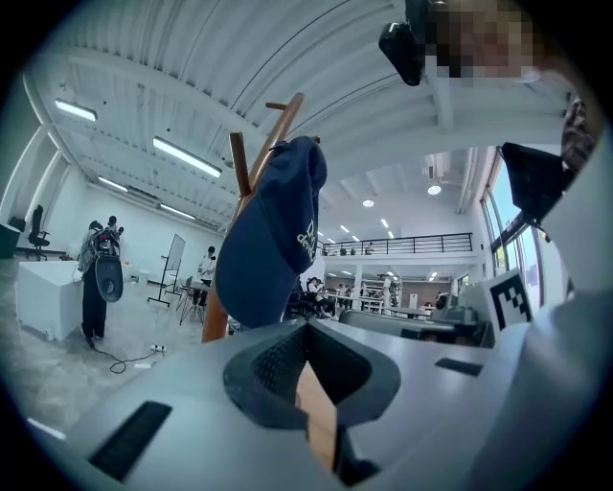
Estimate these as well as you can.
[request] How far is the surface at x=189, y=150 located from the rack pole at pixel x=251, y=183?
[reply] 9.8 feet
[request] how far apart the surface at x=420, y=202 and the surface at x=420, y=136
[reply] 19.5 feet
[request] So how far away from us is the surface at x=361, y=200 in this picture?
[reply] 20.1 feet
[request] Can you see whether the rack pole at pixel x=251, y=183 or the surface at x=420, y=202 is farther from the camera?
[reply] The surface at x=420, y=202
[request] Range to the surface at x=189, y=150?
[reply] 5.9 feet
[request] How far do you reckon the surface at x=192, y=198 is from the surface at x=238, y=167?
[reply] 16.2 feet
